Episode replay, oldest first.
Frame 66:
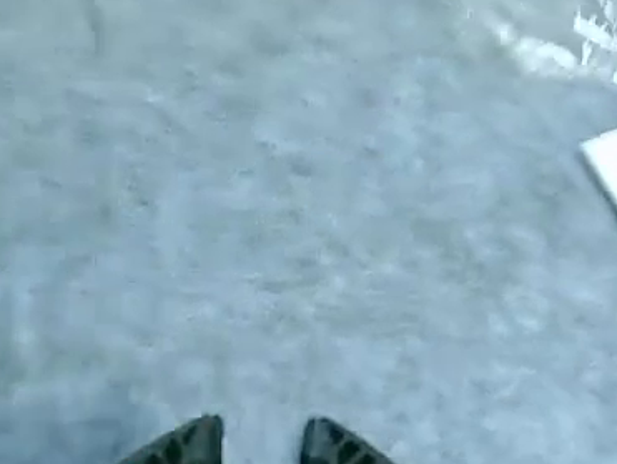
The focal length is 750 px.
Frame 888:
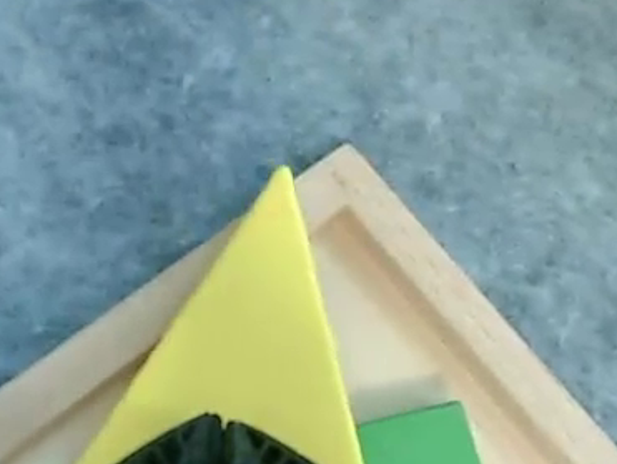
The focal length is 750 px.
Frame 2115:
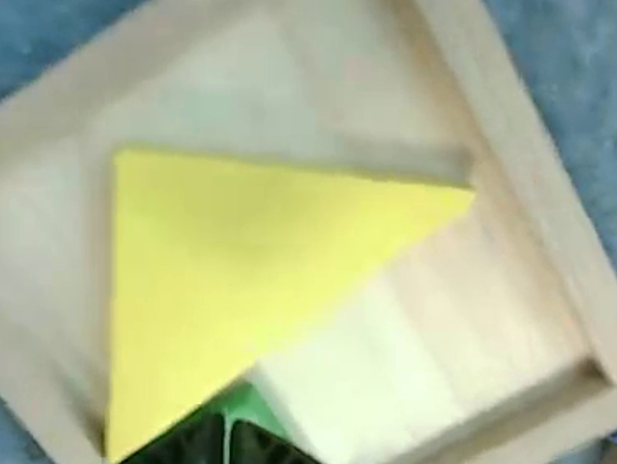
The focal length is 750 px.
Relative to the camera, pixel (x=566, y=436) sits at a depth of 16.0 centimetres.
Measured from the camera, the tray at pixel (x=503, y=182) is 15.1 centimetres away.
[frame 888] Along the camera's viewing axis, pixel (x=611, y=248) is 17.0 centimetres out.
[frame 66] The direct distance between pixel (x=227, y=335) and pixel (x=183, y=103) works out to 6.1 centimetres.
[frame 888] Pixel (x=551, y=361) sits 15.7 centimetres from the camera.
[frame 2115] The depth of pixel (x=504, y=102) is 14.1 centimetres.
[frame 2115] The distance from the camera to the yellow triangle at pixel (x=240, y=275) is 14.7 centimetres.
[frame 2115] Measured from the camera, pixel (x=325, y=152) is 14.8 centimetres away.
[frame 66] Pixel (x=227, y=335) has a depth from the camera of 16.4 centimetres.
